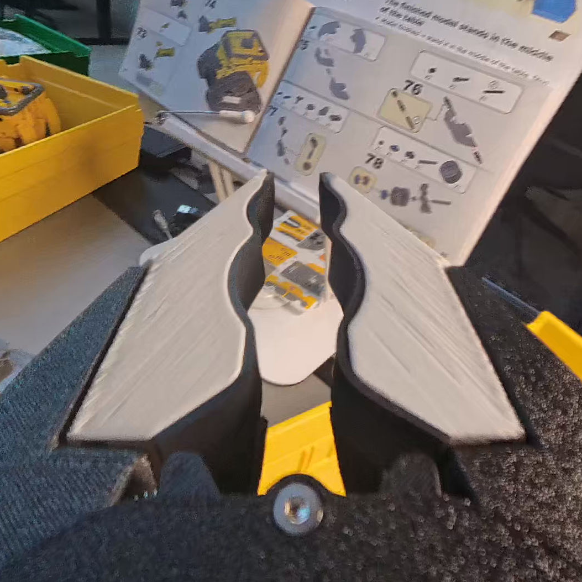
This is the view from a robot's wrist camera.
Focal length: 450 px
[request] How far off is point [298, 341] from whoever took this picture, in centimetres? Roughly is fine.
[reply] 44cm.
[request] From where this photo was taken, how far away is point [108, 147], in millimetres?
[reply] 537mm.
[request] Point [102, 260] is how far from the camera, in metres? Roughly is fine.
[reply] 0.48m.
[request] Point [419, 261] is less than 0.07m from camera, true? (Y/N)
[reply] N.
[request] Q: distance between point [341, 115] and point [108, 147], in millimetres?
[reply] 357mm.
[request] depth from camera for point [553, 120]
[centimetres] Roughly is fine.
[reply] 186cm.
